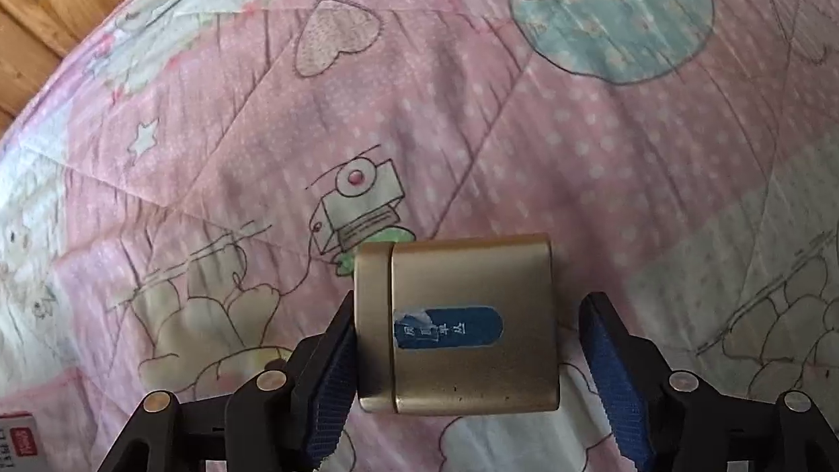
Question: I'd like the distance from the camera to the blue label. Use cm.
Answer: 9.8

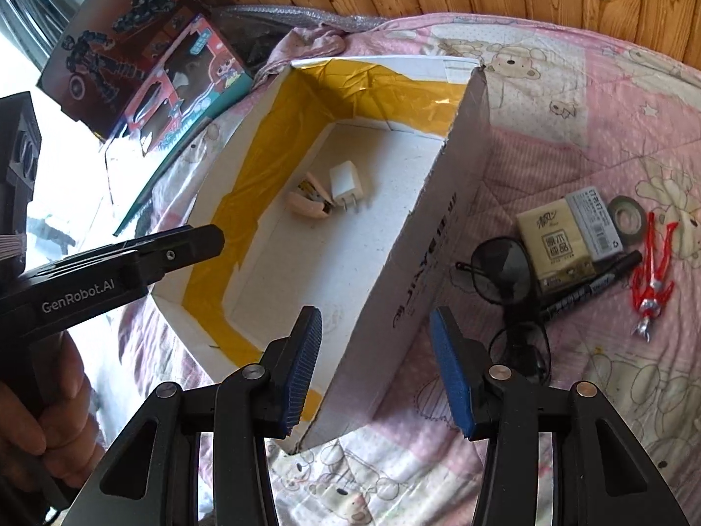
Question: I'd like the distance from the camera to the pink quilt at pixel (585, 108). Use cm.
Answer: 27.1

